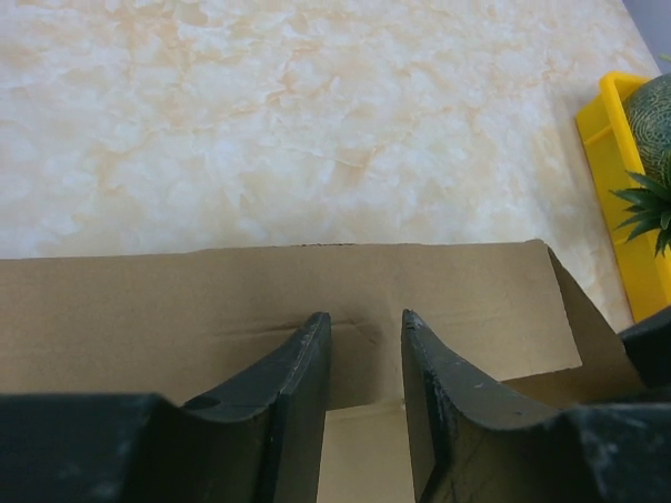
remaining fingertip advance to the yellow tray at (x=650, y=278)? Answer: 19.4 centimetres.
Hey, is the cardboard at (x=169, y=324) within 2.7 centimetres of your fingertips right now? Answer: Nope.
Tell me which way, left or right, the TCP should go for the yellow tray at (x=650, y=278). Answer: Right.
